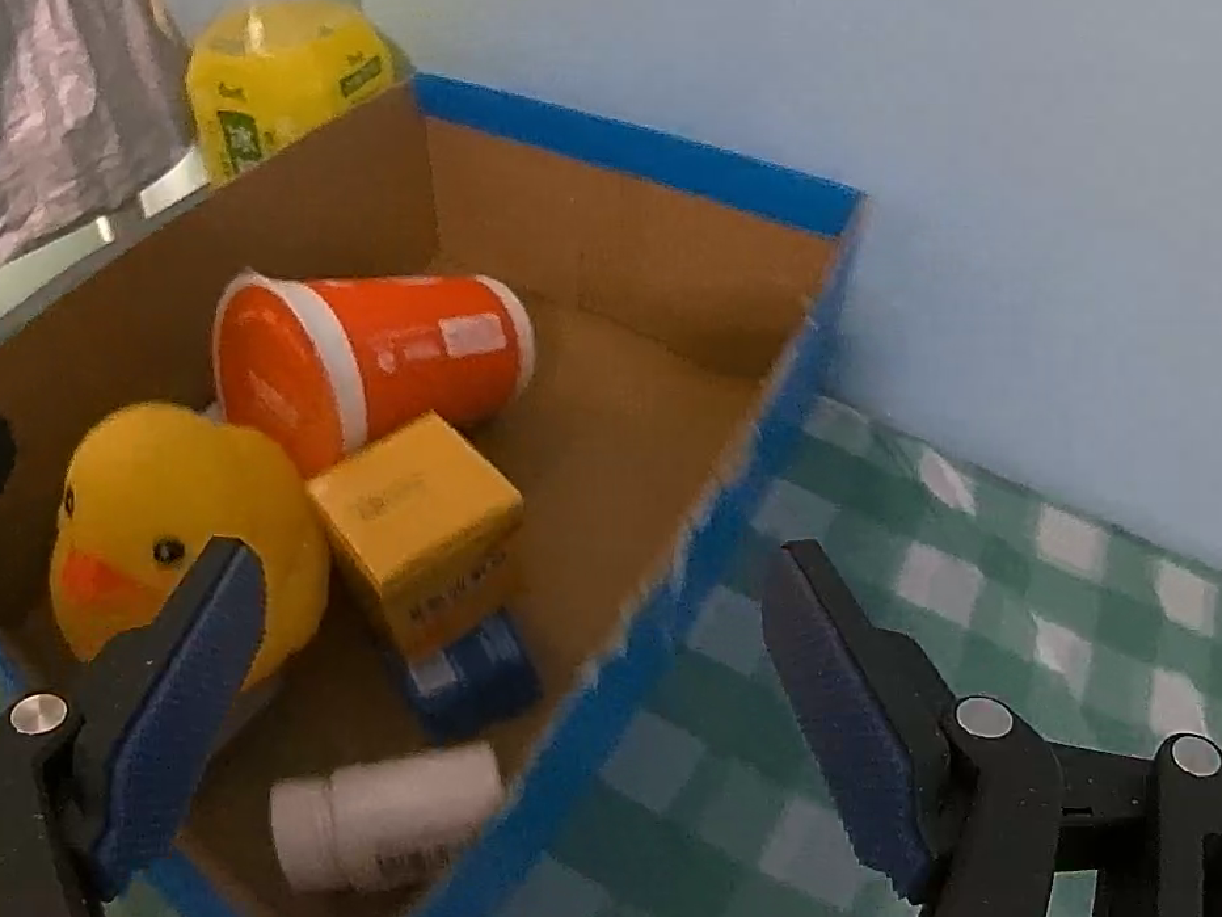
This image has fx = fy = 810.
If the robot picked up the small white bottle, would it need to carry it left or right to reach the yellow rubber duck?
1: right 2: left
2
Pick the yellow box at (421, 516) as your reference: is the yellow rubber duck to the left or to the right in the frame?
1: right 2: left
2
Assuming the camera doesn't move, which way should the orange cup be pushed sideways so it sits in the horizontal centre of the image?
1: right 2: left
1
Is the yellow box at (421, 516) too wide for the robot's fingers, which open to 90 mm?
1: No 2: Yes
1
